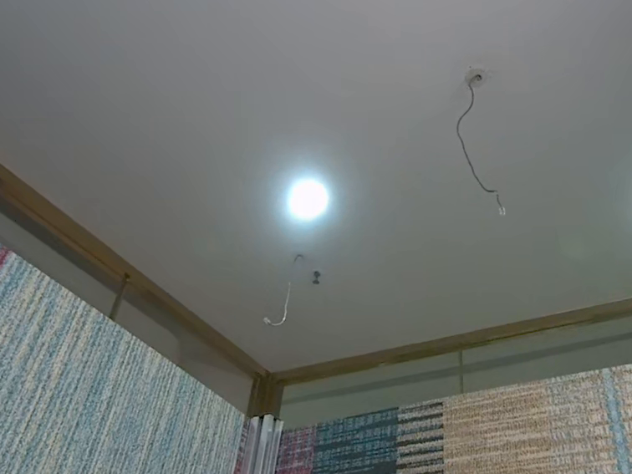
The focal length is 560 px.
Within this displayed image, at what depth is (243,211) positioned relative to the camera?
2287 mm

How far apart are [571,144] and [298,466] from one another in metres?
1.44

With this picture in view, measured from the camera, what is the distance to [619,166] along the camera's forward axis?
5.954ft

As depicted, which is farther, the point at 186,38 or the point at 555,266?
the point at 555,266

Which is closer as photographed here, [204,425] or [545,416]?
[545,416]

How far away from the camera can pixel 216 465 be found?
0.78 metres

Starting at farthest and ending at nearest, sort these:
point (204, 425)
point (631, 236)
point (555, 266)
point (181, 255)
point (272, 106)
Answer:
point (181, 255)
point (555, 266)
point (631, 236)
point (272, 106)
point (204, 425)

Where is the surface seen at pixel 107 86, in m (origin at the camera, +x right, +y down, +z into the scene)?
(-0.613, -0.437, 1.931)

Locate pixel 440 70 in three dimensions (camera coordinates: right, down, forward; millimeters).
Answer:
(384, -475, 1668)

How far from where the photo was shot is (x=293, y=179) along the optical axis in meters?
2.11

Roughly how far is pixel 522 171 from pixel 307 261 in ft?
3.25

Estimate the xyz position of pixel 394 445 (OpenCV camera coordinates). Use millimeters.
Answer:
(106, 257, 741)

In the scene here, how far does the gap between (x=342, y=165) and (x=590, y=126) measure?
0.87 meters

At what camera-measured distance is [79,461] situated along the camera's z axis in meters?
0.62

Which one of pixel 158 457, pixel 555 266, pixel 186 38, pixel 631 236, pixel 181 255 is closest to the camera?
pixel 158 457

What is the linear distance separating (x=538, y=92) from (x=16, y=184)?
186.5 cm

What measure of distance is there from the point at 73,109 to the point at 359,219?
99.4cm

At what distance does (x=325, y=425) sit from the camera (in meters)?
0.82

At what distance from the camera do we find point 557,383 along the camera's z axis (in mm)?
654

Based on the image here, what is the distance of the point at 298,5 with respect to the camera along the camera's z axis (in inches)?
63.14

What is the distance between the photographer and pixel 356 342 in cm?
293.3

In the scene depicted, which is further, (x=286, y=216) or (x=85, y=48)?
(x=286, y=216)

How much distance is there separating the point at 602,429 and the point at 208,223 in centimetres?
193.5
